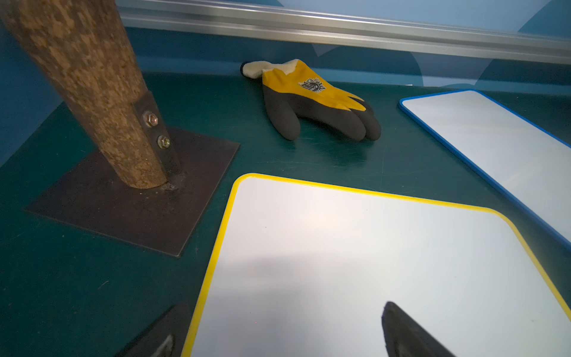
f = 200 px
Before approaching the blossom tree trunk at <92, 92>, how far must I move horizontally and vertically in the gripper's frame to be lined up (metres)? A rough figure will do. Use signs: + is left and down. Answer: +0.12, -0.08
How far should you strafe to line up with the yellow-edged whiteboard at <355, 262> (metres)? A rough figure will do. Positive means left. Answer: -0.06
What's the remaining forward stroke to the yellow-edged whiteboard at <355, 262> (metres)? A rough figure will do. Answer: 0.06
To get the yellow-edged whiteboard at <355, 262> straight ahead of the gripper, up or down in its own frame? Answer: down
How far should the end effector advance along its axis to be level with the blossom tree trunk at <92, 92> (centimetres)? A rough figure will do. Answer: 8
